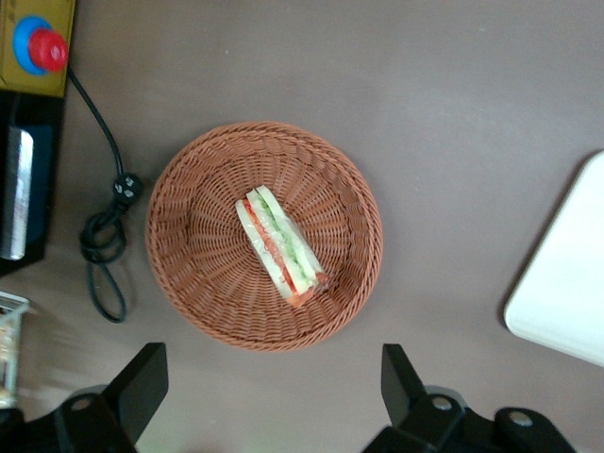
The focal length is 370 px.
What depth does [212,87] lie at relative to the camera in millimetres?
457

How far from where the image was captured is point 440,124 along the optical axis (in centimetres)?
45.1

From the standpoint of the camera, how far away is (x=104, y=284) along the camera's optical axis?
1.767 feet

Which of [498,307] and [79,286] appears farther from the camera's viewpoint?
[79,286]

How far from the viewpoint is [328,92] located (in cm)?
45.0

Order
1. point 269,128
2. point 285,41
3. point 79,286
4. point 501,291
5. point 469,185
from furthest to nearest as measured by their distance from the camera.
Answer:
point 79,286, point 501,291, point 469,185, point 285,41, point 269,128

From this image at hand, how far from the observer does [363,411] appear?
0.566 metres

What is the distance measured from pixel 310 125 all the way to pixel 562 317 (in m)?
0.431

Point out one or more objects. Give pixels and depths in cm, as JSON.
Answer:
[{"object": "sandwich", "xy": [280, 245], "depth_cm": 40.2}]

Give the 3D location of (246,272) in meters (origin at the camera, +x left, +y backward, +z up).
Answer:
(0.079, -0.502, -0.056)

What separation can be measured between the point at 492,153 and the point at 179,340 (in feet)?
1.670

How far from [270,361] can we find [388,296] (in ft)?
0.669

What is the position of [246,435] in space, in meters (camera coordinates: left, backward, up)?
(0.094, -0.592, -0.332)

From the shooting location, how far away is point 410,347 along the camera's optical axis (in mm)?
532

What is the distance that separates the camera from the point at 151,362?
13.3 centimetres

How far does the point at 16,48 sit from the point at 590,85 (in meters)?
0.630

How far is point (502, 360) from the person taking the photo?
1.732 ft

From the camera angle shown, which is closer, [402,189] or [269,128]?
[269,128]
